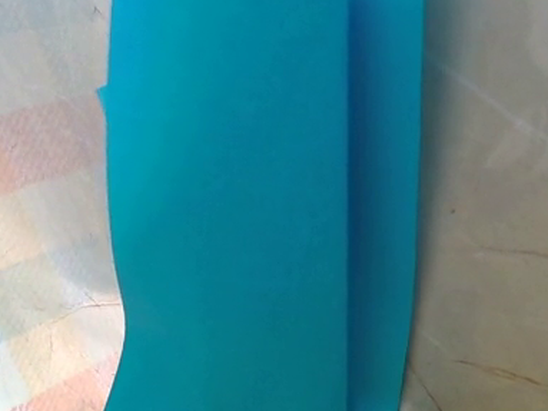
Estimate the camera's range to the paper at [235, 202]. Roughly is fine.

Around 8 cm

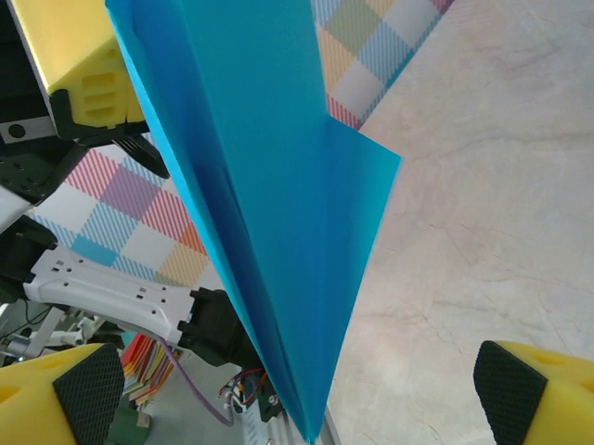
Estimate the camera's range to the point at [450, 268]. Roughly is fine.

Around 36 cm

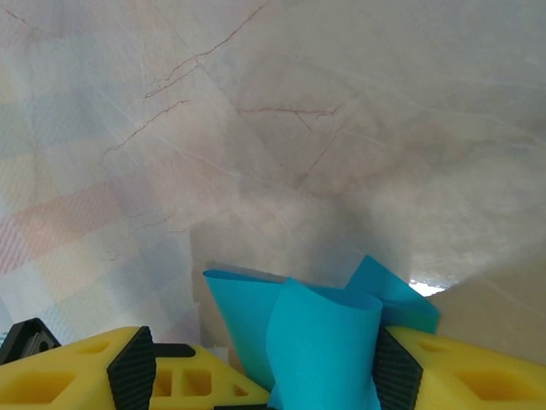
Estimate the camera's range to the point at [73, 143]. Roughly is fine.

Around 17 cm

